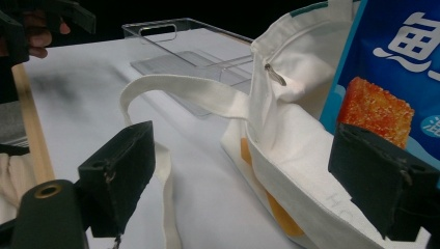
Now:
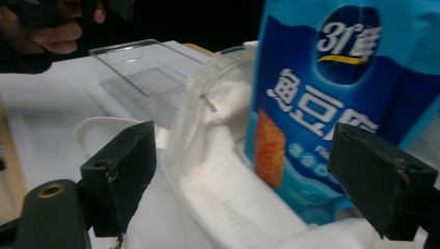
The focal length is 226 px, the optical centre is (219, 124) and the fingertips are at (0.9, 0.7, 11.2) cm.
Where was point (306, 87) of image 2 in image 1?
out of view
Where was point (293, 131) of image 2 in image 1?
[434, 96]
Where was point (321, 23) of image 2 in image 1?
out of view
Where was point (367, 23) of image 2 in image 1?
out of view
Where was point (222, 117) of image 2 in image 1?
[295, 92]
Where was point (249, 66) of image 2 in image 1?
[324, 33]
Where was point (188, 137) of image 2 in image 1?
[264, 110]
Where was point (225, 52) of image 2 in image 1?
[297, 13]
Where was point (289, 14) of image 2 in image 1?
out of view
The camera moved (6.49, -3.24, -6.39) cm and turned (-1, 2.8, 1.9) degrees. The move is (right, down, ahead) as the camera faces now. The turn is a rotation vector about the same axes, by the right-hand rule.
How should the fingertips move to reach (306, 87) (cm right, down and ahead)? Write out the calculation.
Same point in image 1: out of view, so can't triangulate
Depth by eye ≈ 21.1 cm
Right of the camera = (x - centre x) * depth / focal length = (306 - 219) * 21.1 / 226 = 8.1 cm
Down from the camera = (y - centre y) * depth / focal length = (87 - 124) * 21.1 / 226 = -3.5 cm
From the fingertips = (right, down, depth) - fingertips = (8.1, -3.5, 21.1) - (0.9, 0.7, 11.2) = (7.2, -4.2, 9.9) cm
Is that point where the fingertips would close? no
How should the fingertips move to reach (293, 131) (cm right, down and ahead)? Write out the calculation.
Same point in image 1: (434, 96)
Lens distortion: small
Corrected for the turn = (434, 96) rotated by (1, -2.8, -1.9) degrees = (413, 87)
Shift in x = 413 - 293 = 120 px
Pixels from centre = 413 - 219 = 194 px
Depth = (focal length * move right - pixels from centre * move ahead) / shift = (226 * 6.49 - 194 * (-6.39)) / 120 = (1466.74 - (-1239.66)) / 120 = 2706.4 / 120 = 22.6 cm
Right of the camera = (x - centre x) * depth / focal length = (293 - 219) * 22.6 / 226 = 7.4 cm
Down from the camera = (y - centre y) * depth / focal length = (131 - 124) * 22.6 / 226 = 0.7 cm
From the fingertips = (right, down, depth) - fingertips = (7.4, 0.7, 22.6) - (0.9, 0.7, 11.2) = (6.5, 0.0, 11.4) cm
Is that point where the fingertips would close? no
